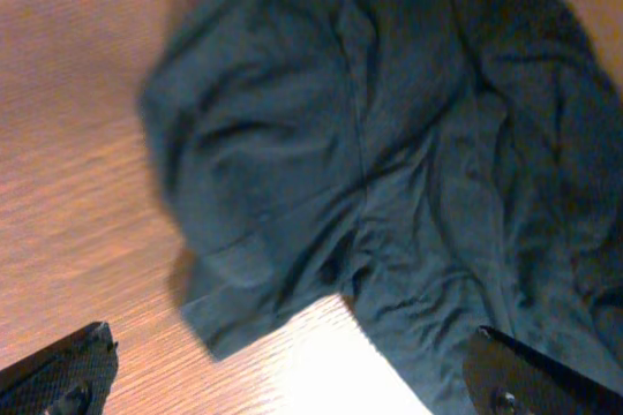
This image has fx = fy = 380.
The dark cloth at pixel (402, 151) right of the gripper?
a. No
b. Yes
b.
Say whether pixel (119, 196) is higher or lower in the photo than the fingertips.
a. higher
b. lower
a.
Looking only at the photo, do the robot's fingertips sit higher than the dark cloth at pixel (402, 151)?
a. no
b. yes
a.
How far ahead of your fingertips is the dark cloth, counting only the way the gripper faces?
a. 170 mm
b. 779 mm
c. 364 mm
a.
